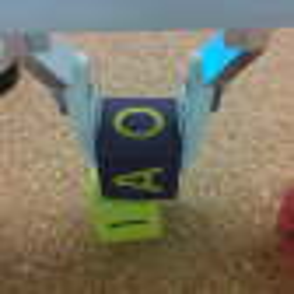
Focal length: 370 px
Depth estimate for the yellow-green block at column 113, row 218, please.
about 18.6 cm

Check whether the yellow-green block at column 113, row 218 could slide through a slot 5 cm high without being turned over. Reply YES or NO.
YES

